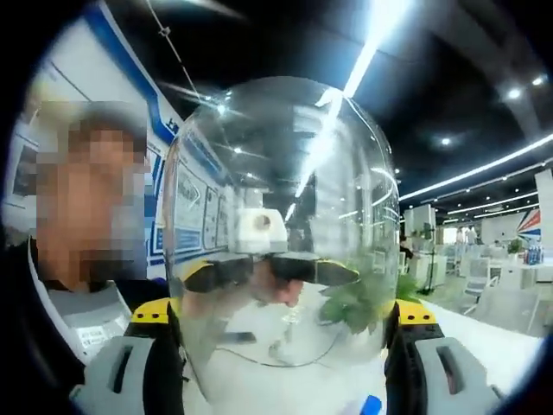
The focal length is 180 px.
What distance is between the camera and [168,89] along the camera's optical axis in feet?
4.912

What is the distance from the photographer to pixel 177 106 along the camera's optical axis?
1786mm

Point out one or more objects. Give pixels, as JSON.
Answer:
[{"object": "clear glass dome cover", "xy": [281, 226]}]

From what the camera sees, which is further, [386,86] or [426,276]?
[426,276]

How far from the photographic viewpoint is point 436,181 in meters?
2.992

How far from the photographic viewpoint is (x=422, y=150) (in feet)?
7.803

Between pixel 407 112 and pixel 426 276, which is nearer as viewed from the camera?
pixel 407 112

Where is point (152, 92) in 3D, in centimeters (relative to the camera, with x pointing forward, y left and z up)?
(125.8, 141.3, 129.6)

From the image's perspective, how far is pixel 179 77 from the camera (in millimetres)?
1511

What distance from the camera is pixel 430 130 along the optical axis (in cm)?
190.6

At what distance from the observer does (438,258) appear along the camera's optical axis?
2.816 meters

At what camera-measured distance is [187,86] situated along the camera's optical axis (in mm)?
1652

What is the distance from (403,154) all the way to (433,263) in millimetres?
2324

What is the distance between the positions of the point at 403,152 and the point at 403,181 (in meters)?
1.074

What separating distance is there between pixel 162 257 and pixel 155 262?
12.7cm

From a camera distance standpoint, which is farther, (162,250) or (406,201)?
(406,201)

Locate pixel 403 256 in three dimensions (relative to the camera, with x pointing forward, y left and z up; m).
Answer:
(3.123, -2.453, -0.901)

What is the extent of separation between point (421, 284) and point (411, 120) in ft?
10.206
